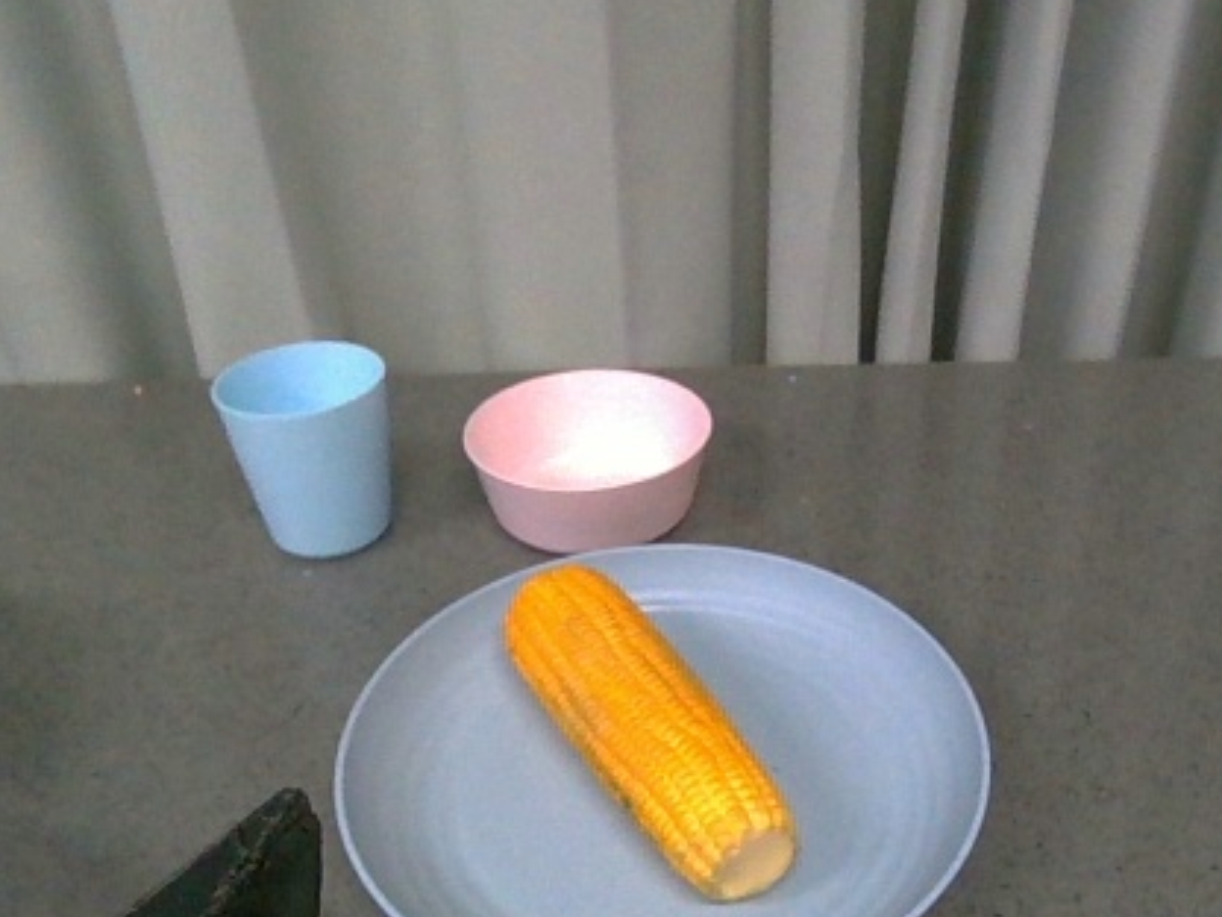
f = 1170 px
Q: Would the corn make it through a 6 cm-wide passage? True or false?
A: True.
